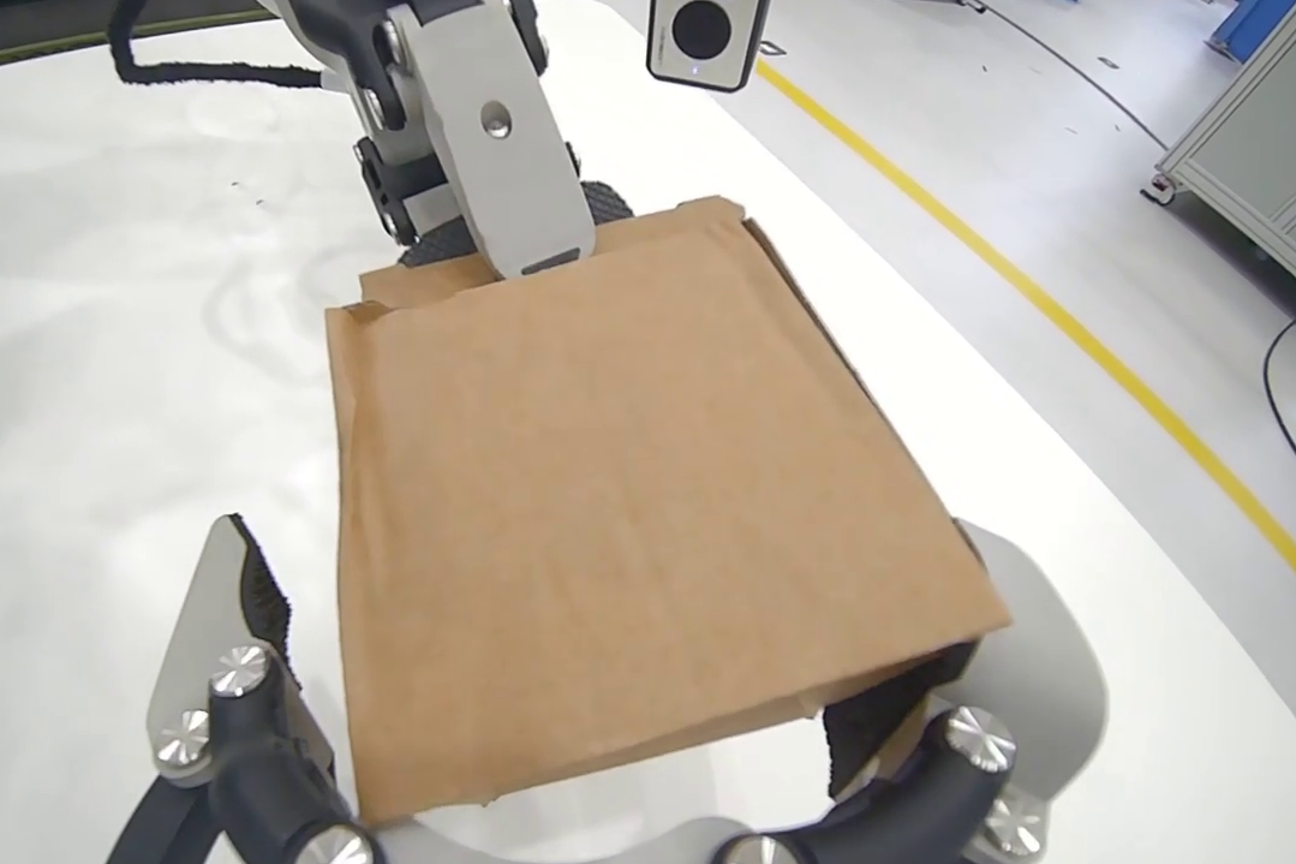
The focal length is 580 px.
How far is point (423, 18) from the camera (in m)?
0.097
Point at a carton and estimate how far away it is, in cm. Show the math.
Pixel: (599, 520)
Endpoints: (339, 561), (883, 414)
Span in pixels = sqrt((883 - 339)^2 + (561 - 414)^2) = 564 px
Physical span ≈ 7.8 cm
Depth = focal length * physical span / span in pixels = 580 * 7.8 / 564 = 8.0 cm
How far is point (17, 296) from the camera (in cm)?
26.8
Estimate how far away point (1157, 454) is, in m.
1.244
